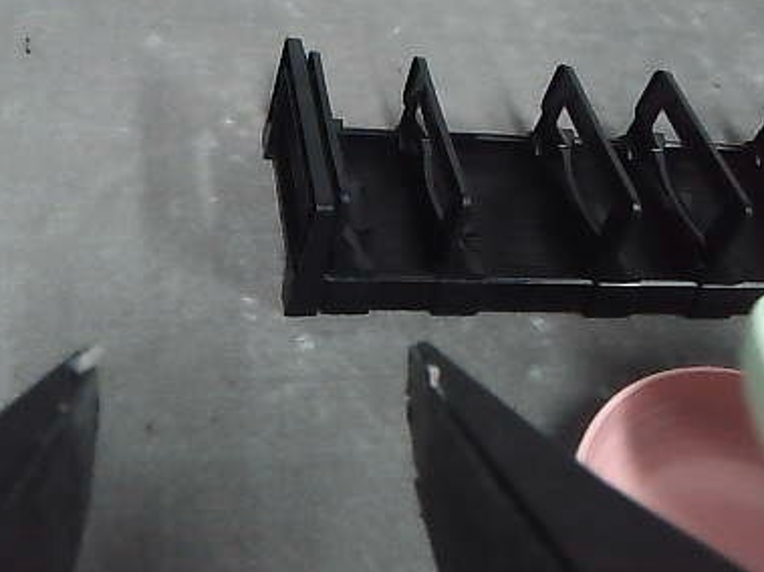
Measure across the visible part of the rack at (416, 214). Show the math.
Physical size ~ 12.1 cm
Opposite edges: (574, 73), (574, 311)
Size in the image = 311 - 73 = 238 px
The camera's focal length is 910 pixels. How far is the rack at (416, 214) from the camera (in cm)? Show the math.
Distance from the camera = focal length * physical size / size in the image = 910 * 12.1 / 238 = 46.3 cm
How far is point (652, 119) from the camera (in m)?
0.51
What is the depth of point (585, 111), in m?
0.46
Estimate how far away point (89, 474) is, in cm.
11.4
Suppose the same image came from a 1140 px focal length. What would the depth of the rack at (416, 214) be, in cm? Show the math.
Distance from the camera = focal length * physical size / size in the image = 1140 * 12.1 / 238 = 58.0 cm
